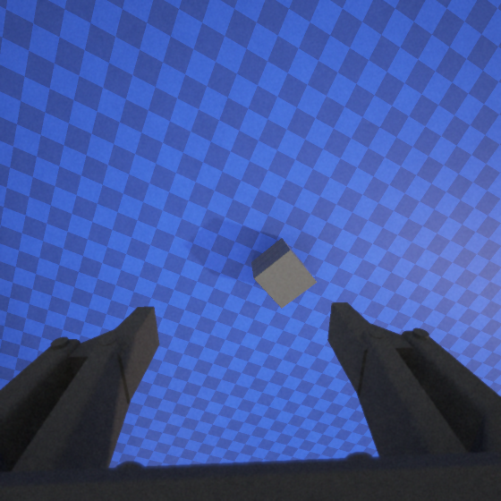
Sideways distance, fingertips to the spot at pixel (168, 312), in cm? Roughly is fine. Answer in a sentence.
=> Centering the tool tip on the spot at pixel (168, 312) calls for a sideways translation of 8 centimeters left.
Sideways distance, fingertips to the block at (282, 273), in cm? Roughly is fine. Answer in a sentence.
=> Centering the tool tip on the block at (282, 273) calls for a sideways translation of 3 centimeters right.
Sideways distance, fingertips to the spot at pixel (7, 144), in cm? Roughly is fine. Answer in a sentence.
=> Centering the tool tip on the spot at pixel (7, 144) calls for a sideways translation of 20 centimeters left.
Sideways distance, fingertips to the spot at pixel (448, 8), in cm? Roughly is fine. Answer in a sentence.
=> Centering the tool tip on the spot at pixel (448, 8) calls for a sideways translation of 16 centimeters right.
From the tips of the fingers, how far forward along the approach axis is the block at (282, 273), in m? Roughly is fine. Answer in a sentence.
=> Looking down the gripper's axis, the fingertips are behind the block at (282, 273) by 0.10 meters.
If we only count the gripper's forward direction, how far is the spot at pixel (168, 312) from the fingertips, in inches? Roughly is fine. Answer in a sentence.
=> The fingertips would come level with the spot at pixel (168, 312) after a forward move of 5 inches.
